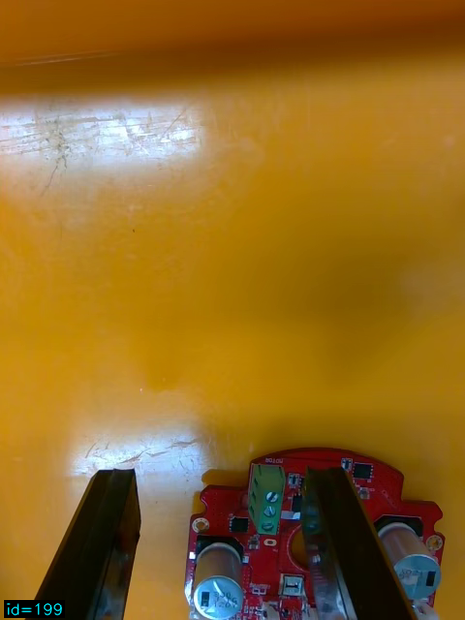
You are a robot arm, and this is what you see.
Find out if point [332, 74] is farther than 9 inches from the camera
no
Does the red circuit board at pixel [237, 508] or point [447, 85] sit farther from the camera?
The red circuit board at pixel [237, 508], by depth.
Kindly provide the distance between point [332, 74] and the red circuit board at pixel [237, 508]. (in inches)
Roughly 5.5 inches in a straight line.
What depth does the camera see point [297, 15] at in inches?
3.8 inches, roughly.
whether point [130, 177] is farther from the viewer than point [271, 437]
no
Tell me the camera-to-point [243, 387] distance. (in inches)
The depth is 5.0 inches.
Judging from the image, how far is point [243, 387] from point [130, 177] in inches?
~2.9 inches
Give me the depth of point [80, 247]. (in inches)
Estimated at 4.5 inches.
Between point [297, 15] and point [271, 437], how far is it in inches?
Approximately 4.9 inches.
